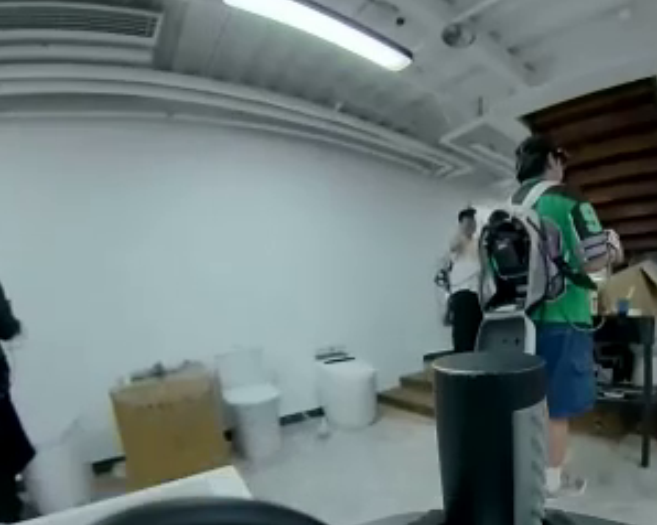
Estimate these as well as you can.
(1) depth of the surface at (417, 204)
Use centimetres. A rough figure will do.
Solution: 394 centimetres
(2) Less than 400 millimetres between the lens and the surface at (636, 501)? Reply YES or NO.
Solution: NO
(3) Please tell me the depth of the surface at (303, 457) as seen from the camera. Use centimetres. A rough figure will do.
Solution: 216 centimetres
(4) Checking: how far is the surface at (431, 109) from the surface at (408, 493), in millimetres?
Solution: 3333 millimetres
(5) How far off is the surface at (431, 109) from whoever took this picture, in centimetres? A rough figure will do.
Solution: 328 centimetres
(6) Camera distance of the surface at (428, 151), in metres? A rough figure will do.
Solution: 3.45 metres
